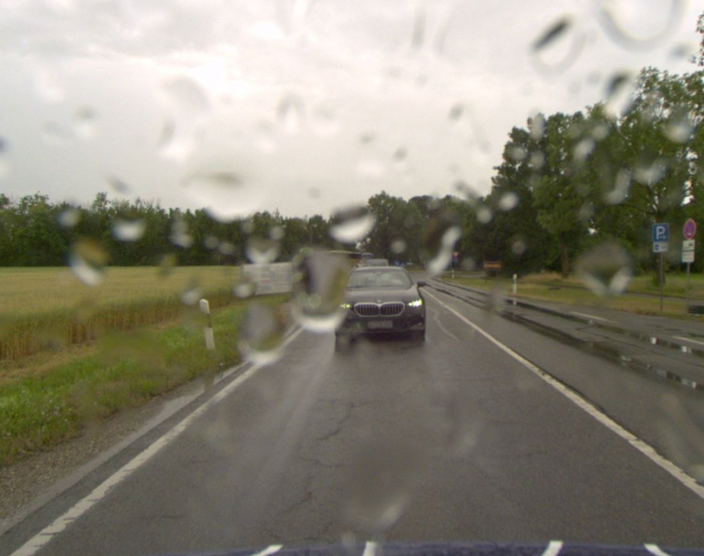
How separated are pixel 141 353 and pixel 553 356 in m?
7.48

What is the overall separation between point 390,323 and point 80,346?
25.3 feet

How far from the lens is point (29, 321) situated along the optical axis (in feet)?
38.3

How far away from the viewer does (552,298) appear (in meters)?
26.0

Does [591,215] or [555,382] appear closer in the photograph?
[555,382]

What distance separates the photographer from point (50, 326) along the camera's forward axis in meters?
12.5

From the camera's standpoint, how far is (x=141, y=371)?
26.8ft

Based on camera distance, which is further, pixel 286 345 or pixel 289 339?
pixel 289 339

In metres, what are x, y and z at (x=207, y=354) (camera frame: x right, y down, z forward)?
(-2.32, 1.23, 9.02)

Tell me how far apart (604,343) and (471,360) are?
12.2ft

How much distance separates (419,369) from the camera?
8377 mm

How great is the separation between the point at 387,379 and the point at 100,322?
9799 millimetres

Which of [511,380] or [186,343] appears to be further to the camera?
[186,343]

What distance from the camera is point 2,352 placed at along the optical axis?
10752 mm

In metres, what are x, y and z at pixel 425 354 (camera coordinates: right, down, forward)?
(1.38, 1.37, 9.88)

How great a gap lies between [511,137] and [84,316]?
1533 inches

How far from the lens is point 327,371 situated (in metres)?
8.58

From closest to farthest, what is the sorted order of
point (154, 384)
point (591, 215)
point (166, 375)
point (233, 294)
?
point (154, 384) → point (166, 375) → point (233, 294) → point (591, 215)

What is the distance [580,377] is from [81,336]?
37.3 feet

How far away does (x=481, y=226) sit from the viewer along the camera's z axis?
57.5m

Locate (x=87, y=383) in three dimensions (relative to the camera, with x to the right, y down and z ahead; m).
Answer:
(-3.69, 1.47, 7.87)

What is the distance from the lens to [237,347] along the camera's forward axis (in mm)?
10358

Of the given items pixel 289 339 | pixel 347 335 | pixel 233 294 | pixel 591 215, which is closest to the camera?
pixel 347 335
